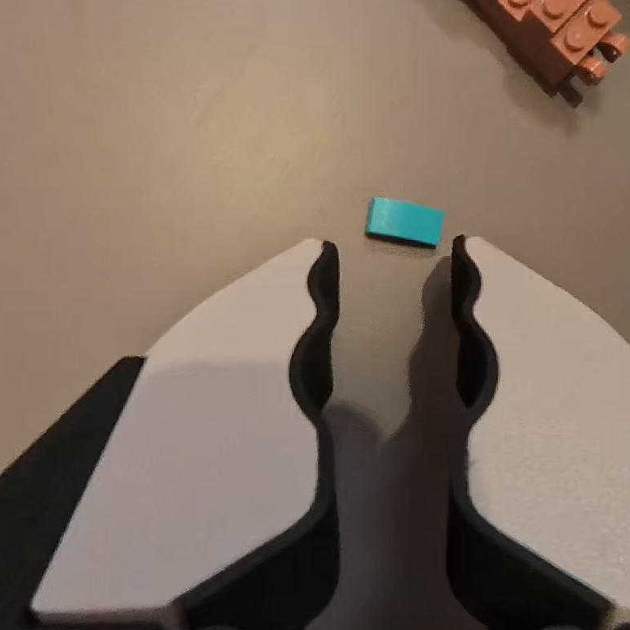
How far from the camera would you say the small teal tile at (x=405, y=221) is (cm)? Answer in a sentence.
The distance from the camera to the small teal tile at (x=405, y=221) is 14.6 centimetres.
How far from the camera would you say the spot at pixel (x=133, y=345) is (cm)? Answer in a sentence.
The distance from the camera to the spot at pixel (x=133, y=345) is 14.7 centimetres.
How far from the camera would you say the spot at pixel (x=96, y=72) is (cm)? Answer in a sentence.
The distance from the camera to the spot at pixel (x=96, y=72) is 14.5 centimetres.
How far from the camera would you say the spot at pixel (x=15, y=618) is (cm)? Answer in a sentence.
The distance from the camera to the spot at pixel (x=15, y=618) is 6.6 centimetres.
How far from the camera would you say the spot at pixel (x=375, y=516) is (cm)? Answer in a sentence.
The distance from the camera to the spot at pixel (x=375, y=516) is 15.0 centimetres.
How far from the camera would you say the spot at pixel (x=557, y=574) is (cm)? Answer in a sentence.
The distance from the camera to the spot at pixel (x=557, y=574) is 6.3 centimetres.
